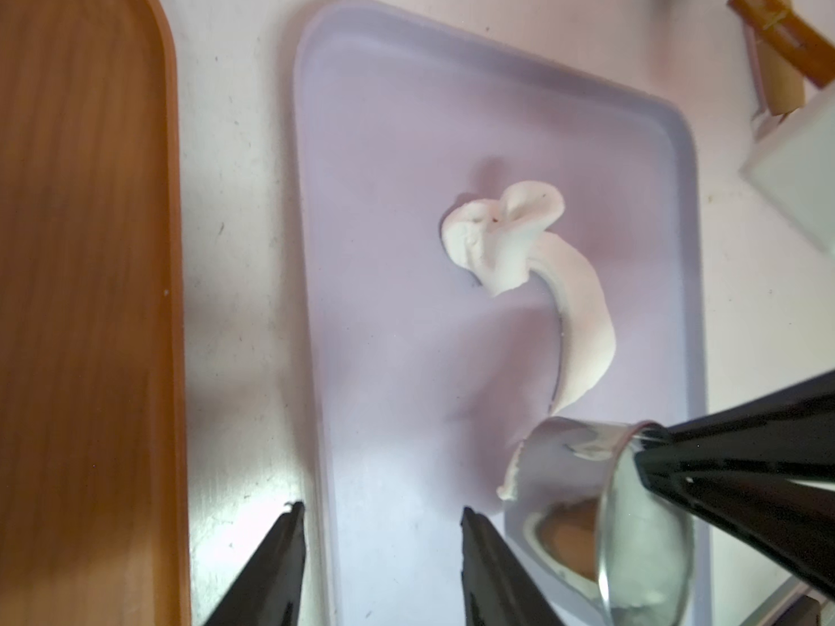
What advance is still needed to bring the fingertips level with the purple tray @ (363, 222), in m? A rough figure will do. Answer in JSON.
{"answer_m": 0.09}
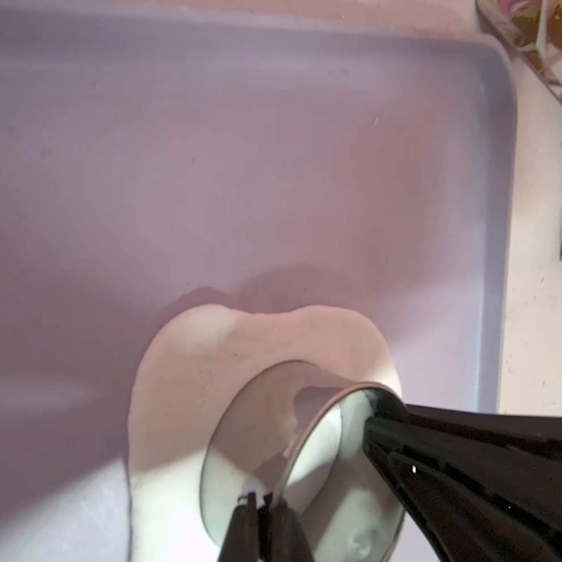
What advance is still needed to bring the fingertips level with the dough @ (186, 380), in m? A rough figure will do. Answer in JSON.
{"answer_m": 0.03}
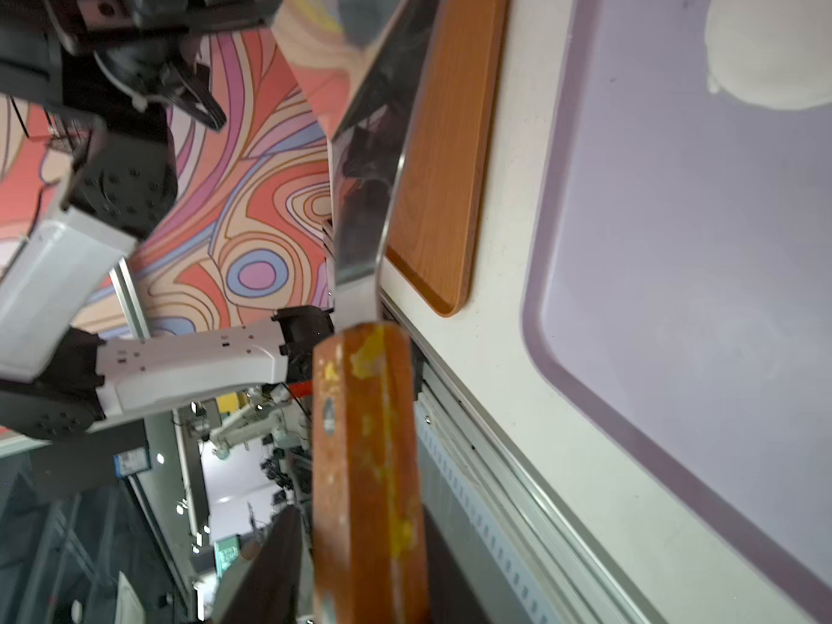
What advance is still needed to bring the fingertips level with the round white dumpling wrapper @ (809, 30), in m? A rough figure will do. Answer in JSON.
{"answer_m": 0.09}
